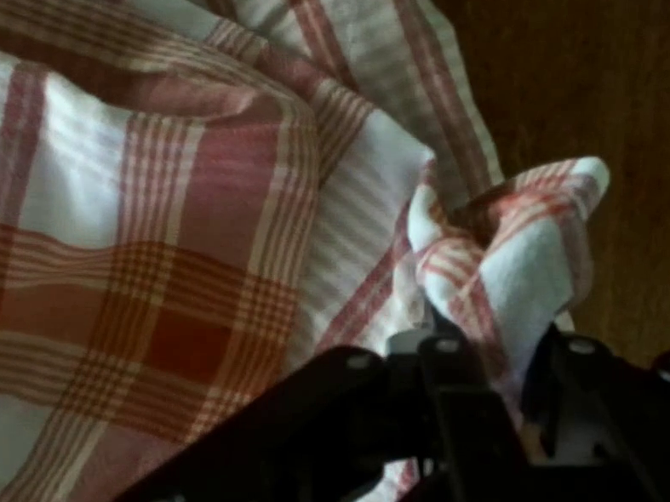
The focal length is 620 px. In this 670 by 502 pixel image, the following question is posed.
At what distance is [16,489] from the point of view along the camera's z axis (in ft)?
0.678

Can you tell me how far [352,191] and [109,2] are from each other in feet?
0.350

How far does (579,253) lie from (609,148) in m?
0.100

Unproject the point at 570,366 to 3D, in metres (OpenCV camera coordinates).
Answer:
(0.045, 0.022, 0.118)

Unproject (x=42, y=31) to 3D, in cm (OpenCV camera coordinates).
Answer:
(-10.1, -7.6, 22.1)

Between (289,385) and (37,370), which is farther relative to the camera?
(37,370)

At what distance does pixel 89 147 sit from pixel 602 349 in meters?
0.176

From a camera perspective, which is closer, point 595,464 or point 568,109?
point 595,464

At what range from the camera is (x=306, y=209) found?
0.719 feet

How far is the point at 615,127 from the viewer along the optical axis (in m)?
0.226

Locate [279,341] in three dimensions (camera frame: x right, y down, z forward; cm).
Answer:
(-2.0, 3.3, 23.1)

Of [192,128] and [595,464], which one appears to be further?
[192,128]

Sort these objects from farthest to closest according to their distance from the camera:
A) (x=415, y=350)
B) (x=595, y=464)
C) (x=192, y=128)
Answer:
(x=192, y=128), (x=415, y=350), (x=595, y=464)

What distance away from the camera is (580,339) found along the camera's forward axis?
12.9cm

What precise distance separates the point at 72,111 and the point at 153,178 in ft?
0.112

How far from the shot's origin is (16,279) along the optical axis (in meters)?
0.230

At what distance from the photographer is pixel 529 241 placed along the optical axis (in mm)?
142

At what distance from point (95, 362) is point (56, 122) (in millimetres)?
86

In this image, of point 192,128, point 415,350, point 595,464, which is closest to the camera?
point 595,464

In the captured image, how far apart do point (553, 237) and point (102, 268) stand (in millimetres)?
160

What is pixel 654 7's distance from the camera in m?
0.218

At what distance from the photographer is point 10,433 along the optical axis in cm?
21.9

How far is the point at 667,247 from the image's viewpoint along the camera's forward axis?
0.233m
